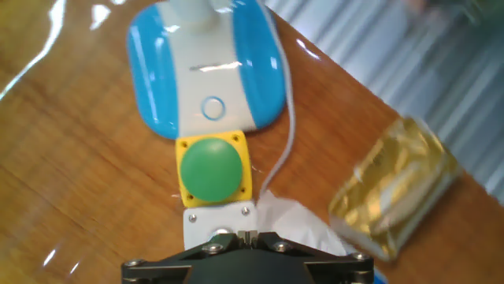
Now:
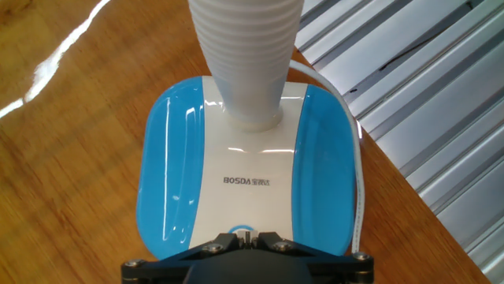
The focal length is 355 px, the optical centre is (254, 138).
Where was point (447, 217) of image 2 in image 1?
[351, 66]
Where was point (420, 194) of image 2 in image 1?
[330, 55]
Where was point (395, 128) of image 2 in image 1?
[305, 13]
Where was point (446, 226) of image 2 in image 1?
[351, 72]
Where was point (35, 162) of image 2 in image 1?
[57, 93]
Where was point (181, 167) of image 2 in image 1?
[160, 68]
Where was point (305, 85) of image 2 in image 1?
out of view
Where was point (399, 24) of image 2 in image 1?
out of view
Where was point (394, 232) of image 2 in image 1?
[316, 84]
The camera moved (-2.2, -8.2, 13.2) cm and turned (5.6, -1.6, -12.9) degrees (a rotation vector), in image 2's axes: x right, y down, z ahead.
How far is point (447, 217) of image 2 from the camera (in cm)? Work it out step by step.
In image 1: (351, 66)
Lens distortion: small
Corrected for the turn = (351, 66) rotated by (-5.6, 1.6, 12.9) degrees = (370, 125)
Shift in y = 125 - 217 = -92 px
Pixels from centre = 125 - 138 = -13 px
Depth = (focal length × move down - pixels from centre × move ahead) / shift = (355 × (-8.2) - (-13) × 13.2) / (-92) = (-2911 - (-171.6)) / (-92) = -2739.4 / (-92) = 29.8 cm
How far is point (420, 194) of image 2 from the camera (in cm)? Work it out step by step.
In image 1: (330, 55)
Lens distortion: small
Corrected for the turn = (330, 55) rotated by (-5.6, 1.6, 12.9) degrees = (352, 110)
Shift in y = 110 - 194 = -84 px
Pixels from centre = 110 - 138 = -28 px
Depth = (focal length × move down - pixels from centre × move ahead) / shift = (355 × (-8.2) - (-28) × 13.2) / (-84) = (-2911 - (-369.6)) / (-84) = -2541.4 / (-84) = 30.3 cm
